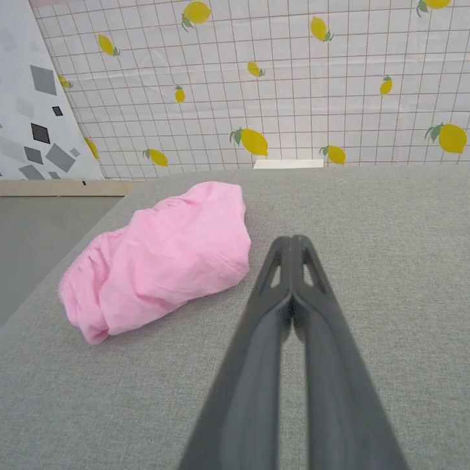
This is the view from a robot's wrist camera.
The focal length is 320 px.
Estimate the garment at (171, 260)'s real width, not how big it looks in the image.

9.1 cm

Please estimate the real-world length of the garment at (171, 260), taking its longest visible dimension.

15.3 cm

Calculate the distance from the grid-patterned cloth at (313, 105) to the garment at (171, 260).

77.4 cm

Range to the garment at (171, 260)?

24.8 cm

